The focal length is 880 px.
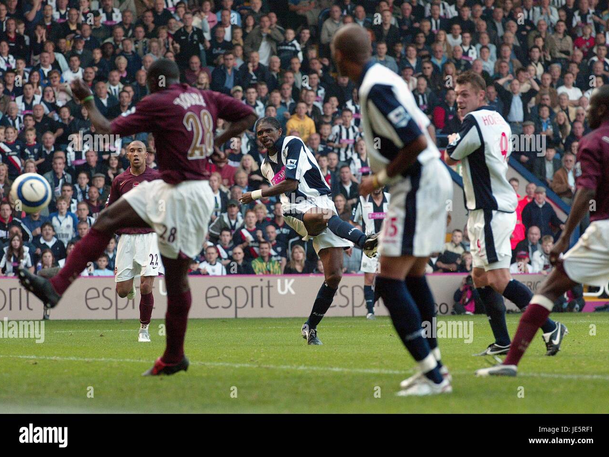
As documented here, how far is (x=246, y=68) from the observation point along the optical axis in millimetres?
20800

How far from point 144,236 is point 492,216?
5.76 m

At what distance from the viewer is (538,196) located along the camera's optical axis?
66.4 ft

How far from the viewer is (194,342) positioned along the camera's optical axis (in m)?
11.0

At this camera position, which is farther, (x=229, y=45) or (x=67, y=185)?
(x=229, y=45)

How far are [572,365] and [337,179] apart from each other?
12.3 m

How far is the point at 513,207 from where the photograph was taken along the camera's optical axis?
8481mm

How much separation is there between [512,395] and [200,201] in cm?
280

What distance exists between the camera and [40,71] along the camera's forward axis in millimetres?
19199

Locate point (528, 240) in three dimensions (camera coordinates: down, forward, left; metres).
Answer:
(0.27, 19.88, -5.10)

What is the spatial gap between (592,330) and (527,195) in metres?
8.19

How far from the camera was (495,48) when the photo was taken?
76.8ft

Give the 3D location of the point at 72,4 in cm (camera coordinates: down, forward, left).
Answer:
(-536, 2095, 555)

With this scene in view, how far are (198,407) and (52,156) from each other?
46.1ft

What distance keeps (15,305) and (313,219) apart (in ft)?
27.8

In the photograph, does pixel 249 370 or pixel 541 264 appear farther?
pixel 541 264

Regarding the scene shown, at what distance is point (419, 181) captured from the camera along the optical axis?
553cm

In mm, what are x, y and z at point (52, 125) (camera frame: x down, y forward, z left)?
(-2197, 18713, 5384)

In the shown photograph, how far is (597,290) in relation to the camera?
19597 millimetres

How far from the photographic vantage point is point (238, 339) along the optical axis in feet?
38.2

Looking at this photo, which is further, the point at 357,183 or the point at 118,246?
the point at 357,183
